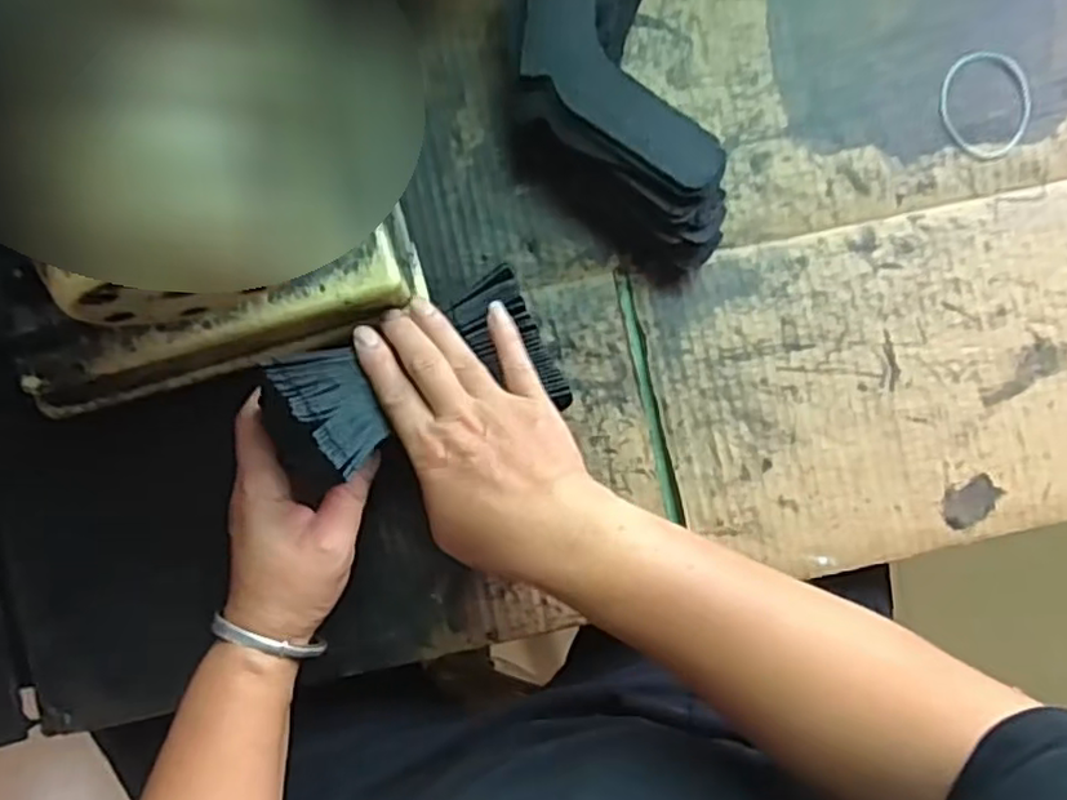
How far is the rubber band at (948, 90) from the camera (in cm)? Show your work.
Opposite edges: (985, 51), (985, 162)
Physical size ≈ 6.5 cm
Size in the image = 162 − 51 = 111 px
Focal length ≈ 790 px
Depth = focal length × physical size / size in the image = 790 × 6.5 / 111 = 46.3 cm
